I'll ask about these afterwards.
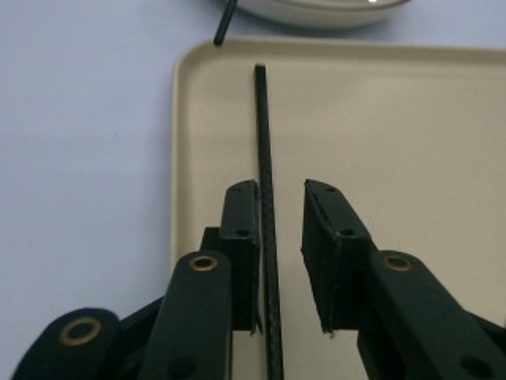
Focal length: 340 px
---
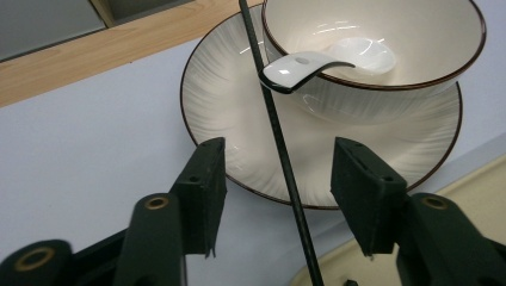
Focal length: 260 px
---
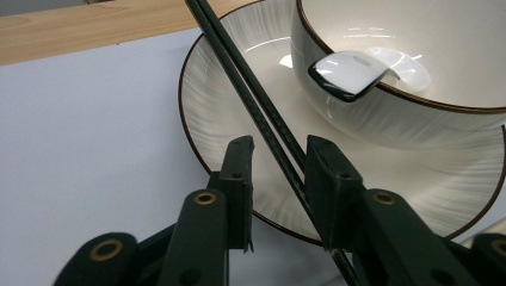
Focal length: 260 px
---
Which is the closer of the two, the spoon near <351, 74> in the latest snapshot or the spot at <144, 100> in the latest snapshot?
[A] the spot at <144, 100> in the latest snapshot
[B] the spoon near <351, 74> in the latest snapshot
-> B
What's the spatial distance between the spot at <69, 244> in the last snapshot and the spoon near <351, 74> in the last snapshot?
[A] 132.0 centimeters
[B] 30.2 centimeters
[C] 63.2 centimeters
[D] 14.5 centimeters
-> D
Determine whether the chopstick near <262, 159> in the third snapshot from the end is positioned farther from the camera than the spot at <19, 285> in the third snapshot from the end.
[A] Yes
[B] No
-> A
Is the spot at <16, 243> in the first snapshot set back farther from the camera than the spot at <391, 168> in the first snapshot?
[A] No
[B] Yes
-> A
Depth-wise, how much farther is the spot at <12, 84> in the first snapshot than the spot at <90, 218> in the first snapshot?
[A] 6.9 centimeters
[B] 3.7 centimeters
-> B
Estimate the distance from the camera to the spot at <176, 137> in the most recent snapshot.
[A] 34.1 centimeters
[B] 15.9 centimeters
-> B
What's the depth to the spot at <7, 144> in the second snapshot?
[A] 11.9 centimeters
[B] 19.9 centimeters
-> B
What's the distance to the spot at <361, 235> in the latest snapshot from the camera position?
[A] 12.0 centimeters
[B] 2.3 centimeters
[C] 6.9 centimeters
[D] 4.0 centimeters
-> C
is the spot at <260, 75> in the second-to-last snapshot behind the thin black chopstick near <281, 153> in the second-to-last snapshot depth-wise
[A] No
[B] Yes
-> A
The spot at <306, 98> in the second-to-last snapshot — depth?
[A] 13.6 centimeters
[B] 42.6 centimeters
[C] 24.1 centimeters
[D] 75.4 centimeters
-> A
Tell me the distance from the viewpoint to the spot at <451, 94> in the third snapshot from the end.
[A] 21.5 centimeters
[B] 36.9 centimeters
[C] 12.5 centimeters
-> A
